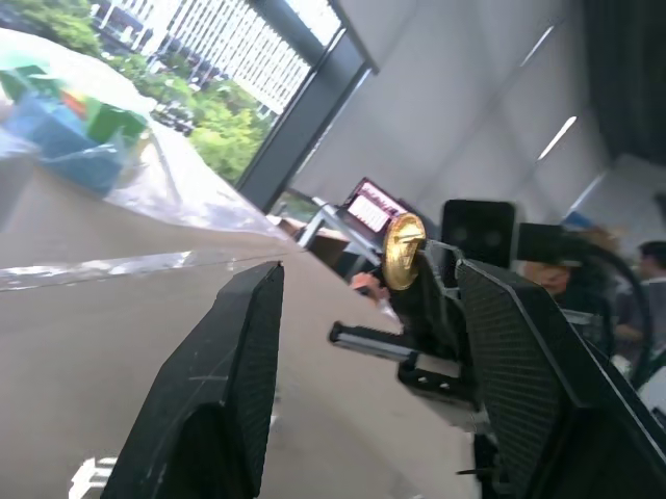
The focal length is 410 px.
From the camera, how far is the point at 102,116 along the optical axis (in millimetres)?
438

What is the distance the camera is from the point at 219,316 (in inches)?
2.88

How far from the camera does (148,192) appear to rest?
0.504 metres

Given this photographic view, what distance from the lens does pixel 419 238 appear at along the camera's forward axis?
0.144m

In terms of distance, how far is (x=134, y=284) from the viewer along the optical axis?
0.355 m

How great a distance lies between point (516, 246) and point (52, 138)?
18.37 inches

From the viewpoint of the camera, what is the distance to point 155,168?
1.683 ft

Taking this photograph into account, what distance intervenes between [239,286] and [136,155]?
44.0cm

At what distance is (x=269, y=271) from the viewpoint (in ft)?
0.299

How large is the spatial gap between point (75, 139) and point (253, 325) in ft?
1.519

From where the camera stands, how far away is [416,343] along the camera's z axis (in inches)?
7.32

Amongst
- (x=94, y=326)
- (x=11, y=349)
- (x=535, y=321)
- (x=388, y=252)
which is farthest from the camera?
(x=94, y=326)

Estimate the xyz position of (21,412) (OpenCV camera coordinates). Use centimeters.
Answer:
(-15.7, 8.1, 20.3)

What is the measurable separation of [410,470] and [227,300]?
1.205ft

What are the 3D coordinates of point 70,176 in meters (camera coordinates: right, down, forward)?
(-0.280, -0.079, 0.431)

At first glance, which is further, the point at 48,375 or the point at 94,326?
the point at 94,326

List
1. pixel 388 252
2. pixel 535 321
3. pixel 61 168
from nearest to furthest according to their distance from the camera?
pixel 535 321
pixel 388 252
pixel 61 168

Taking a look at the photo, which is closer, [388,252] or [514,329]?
[514,329]

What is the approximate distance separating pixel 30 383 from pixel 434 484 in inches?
13.30

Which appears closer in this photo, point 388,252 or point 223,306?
point 223,306

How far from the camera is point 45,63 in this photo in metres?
0.445

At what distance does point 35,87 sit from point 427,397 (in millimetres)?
500

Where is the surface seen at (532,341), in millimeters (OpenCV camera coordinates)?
(33, 15, 68)
